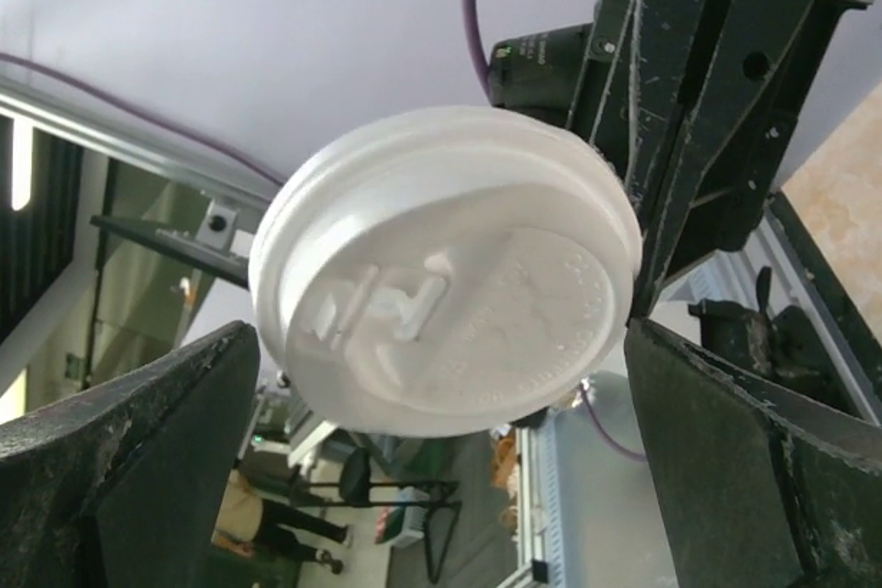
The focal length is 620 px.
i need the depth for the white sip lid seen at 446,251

0.120m

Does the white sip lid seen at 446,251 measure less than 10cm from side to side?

yes

